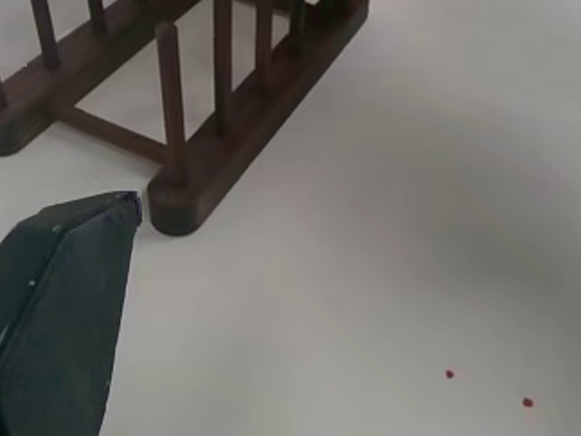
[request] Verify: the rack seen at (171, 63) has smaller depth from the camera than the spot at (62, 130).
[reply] Yes.
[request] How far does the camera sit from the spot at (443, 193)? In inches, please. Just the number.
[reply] 12.4
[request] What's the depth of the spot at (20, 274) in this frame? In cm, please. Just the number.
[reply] 7.2
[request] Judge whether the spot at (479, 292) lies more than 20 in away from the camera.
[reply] No.
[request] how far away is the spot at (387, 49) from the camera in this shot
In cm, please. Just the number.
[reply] 38.9
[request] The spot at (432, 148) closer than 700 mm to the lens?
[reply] Yes.
